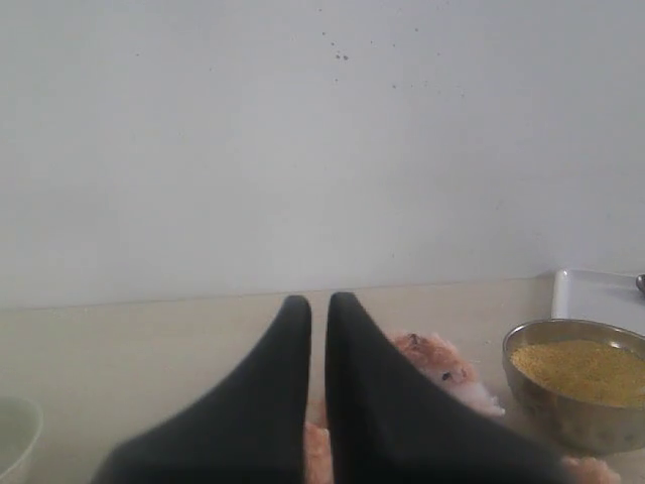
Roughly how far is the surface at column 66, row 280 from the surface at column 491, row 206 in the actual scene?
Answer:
24.0 inches
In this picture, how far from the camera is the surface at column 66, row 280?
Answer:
28.0 inches
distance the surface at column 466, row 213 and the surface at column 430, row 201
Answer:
2.1 inches
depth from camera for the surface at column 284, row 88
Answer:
25.2 inches
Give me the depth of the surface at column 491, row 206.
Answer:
27.4 inches
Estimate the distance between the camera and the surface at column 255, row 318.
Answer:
25.5 inches
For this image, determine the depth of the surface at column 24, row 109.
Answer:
25.1 inches
